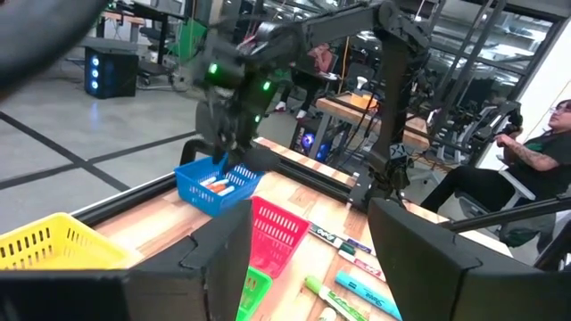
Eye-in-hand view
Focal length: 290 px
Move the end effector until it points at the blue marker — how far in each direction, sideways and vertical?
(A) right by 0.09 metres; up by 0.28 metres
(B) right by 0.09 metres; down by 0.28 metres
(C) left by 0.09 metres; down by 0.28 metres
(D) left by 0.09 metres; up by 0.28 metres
B
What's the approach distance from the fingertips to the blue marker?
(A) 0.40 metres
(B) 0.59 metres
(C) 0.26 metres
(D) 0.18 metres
C
